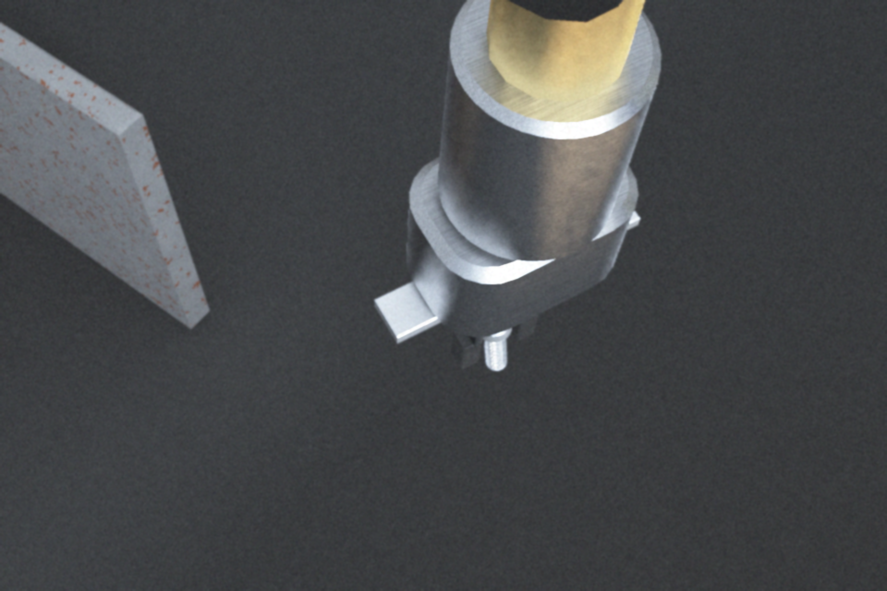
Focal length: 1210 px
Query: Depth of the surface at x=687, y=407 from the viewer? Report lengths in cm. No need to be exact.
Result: Roughly 151 centimeters from the viewpoint.
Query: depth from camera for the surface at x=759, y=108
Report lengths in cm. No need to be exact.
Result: That's 177 centimeters.
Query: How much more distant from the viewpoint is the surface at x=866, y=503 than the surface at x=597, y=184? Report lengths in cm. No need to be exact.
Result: The gap is 107 centimeters.
